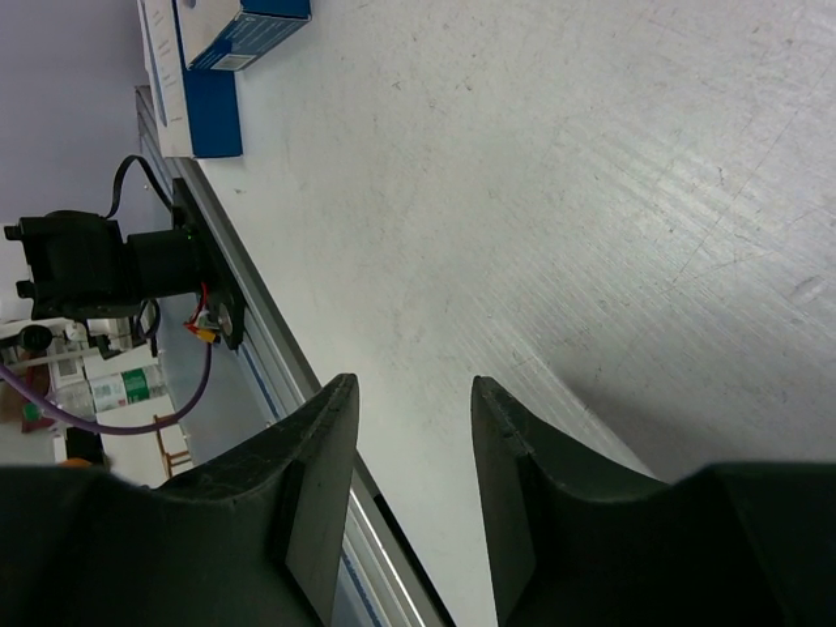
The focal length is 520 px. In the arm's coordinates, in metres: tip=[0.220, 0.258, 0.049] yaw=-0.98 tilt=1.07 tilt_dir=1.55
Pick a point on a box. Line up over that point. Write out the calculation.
Box: at (227, 33)
Where the gripper would land: (515, 343)
Gap right in the picture ≈ -0.175 m
Gap up in the picture ≈ 0.113 m
Picture right, in the arm's axes = (cos(yaw), sin(yaw)) = (cos(-0.98), sin(-0.98)) = (0.557, -0.830)
Picture up, in the arm's axes = (-sin(yaw), cos(yaw)) = (0.830, 0.557)
Move = gap right · picture right + gap up · picture up = -0.175 · (0.557, -0.830) + 0.113 · (0.830, 0.557) = (-0.004, 0.208) m
Goal = tip + move = (0.220, 0.258) + (-0.004, 0.208) = (0.216, 0.466) m
Distance to move = √((-0.004)² + 0.208²) = 0.208 m
Lined up before moving (within 0.02 m)? 0.208 ≥ 0.02, so no
